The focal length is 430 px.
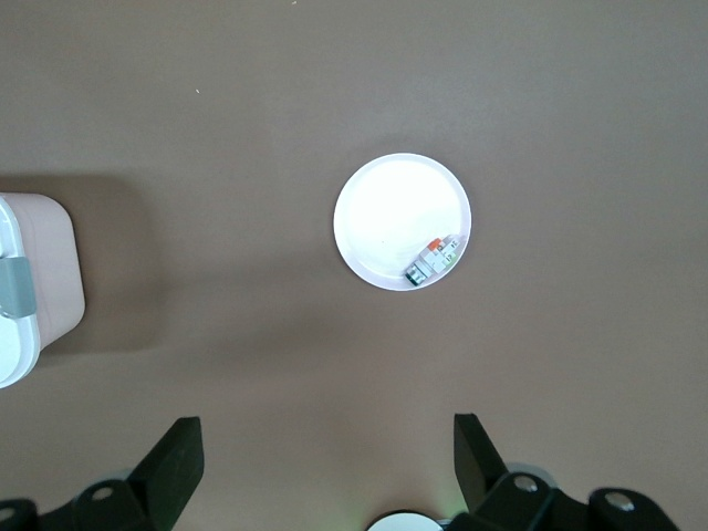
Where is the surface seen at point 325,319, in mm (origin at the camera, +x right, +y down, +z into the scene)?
(-45, 75, 619)

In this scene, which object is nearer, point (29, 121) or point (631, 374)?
point (29, 121)

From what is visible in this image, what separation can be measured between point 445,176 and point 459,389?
1.031 ft

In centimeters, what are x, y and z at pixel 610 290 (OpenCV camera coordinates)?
(36.3, 3.3, 61.0)

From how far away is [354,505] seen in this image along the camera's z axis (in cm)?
67.7

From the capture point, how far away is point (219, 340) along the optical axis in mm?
625

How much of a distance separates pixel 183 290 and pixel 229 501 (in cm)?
35.0

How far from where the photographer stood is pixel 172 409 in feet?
2.120

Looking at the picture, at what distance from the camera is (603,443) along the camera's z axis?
65.6cm

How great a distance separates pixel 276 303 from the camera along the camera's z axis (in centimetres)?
61.4

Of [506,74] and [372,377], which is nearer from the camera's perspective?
[506,74]

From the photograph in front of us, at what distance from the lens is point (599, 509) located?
0.093 metres

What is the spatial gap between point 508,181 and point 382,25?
0.262 meters

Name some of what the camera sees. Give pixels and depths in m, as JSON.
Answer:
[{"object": "table", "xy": [328, 445], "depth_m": 0.657}]

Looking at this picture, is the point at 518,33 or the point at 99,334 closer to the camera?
the point at 518,33

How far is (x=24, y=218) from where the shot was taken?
485 mm

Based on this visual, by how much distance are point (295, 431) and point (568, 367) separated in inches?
16.54

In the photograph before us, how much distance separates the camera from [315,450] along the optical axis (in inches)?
25.94
